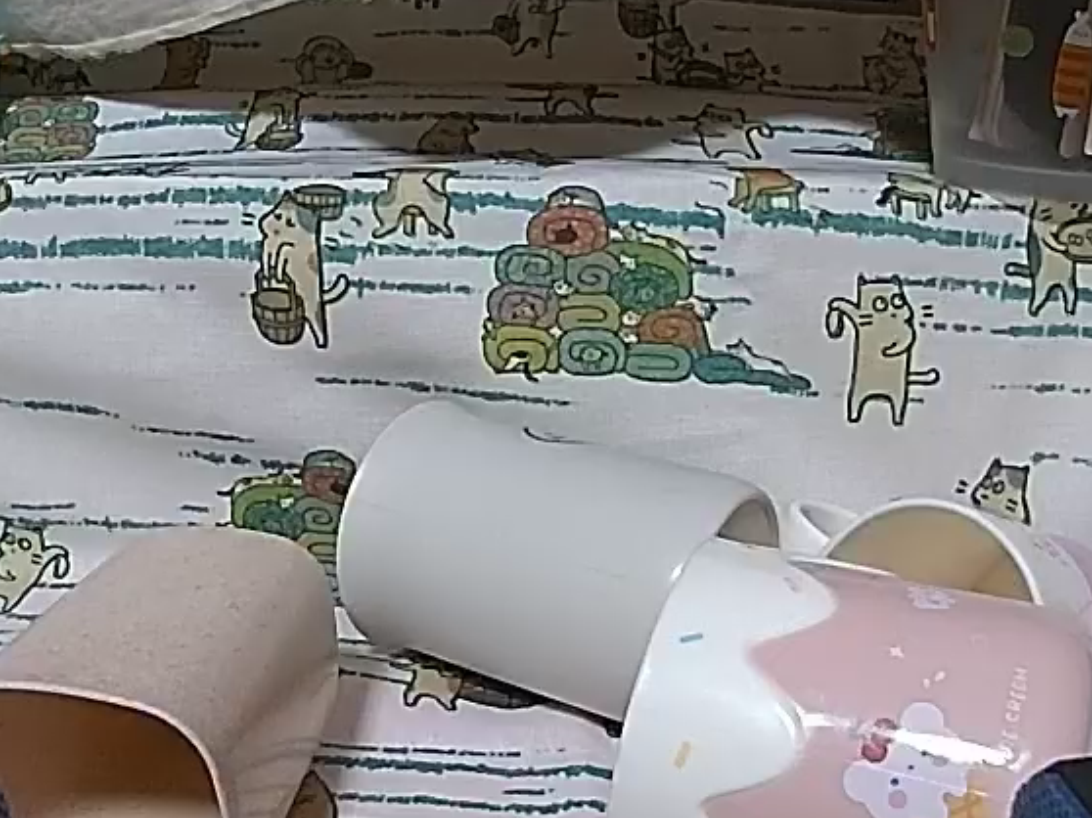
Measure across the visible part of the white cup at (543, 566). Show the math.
Real size ≈ 7.2 cm
Opposite edges: (506, 682), (584, 445)
Size in the image = sqrt((584 - 506)^2 + (682 - 445)^2) = 250 px
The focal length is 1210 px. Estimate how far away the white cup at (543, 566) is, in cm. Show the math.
Distance = focal length * real size / size in the image = 1210 * 7.2 / 250 = 34.8 cm
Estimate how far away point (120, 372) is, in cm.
40.8
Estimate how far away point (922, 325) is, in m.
0.395
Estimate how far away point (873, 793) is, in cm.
21.5
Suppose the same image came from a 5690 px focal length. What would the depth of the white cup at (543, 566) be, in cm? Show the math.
Distance = focal length * real size / size in the image = 5690 * 7.2 / 250 = 163.9 cm
